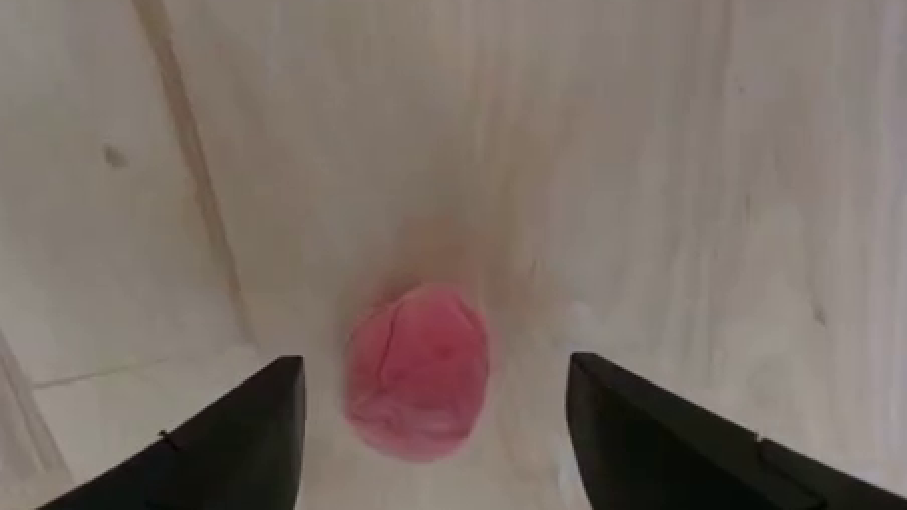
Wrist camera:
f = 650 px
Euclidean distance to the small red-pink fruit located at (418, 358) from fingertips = 0.5 cm
